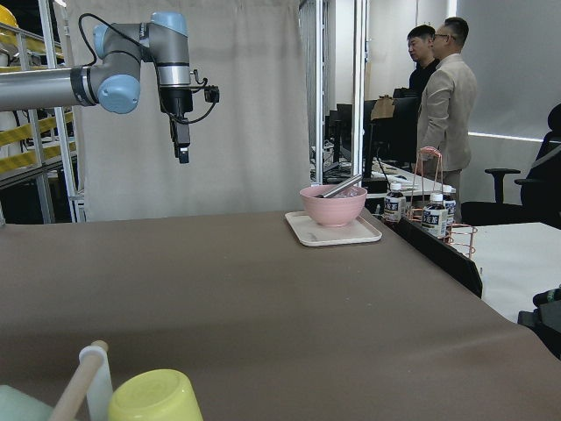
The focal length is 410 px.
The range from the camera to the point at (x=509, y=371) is 21.1 inches.
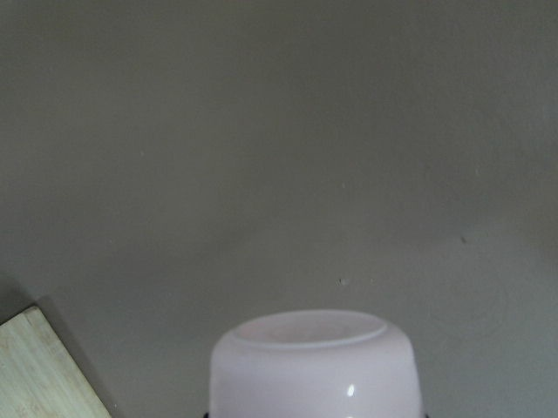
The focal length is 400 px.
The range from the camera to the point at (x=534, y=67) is 10.8 inches.
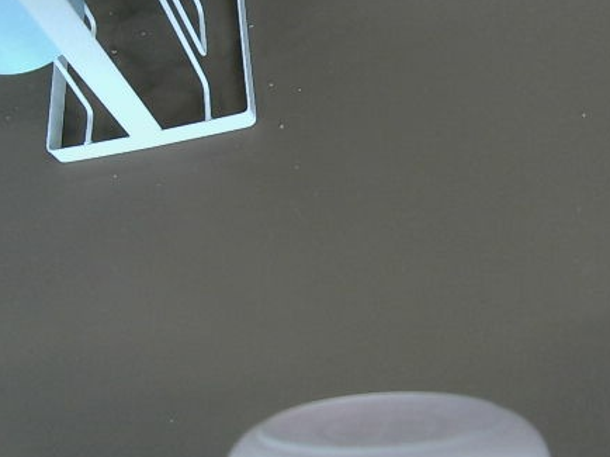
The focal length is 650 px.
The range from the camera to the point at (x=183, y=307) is 14.4 inches.
